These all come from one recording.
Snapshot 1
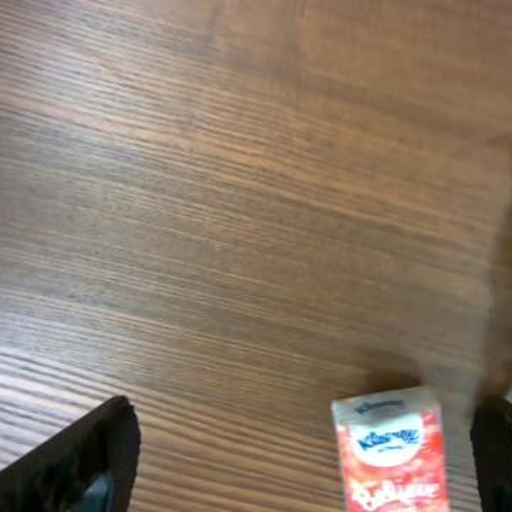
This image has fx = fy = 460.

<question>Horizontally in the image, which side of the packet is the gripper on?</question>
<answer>left</answer>
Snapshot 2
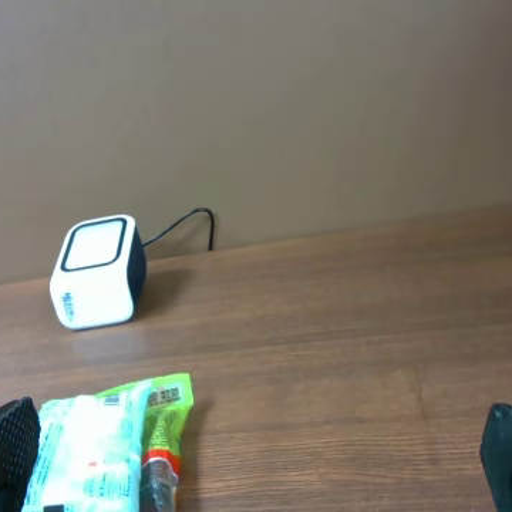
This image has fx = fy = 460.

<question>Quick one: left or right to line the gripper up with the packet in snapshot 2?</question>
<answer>left</answer>
